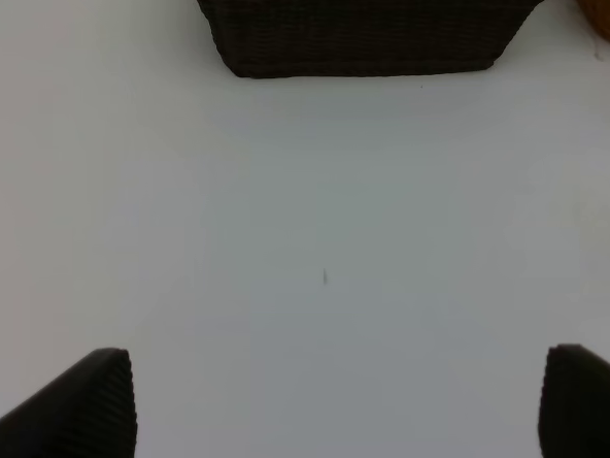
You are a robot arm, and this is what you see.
Say the depth of the dark brown basket at x=285, y=19. In millimetres, please. Format: JSON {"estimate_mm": 478}
In the photo, does the dark brown basket at x=285, y=19 appear to the left of the hand? Format: JSON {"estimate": true}
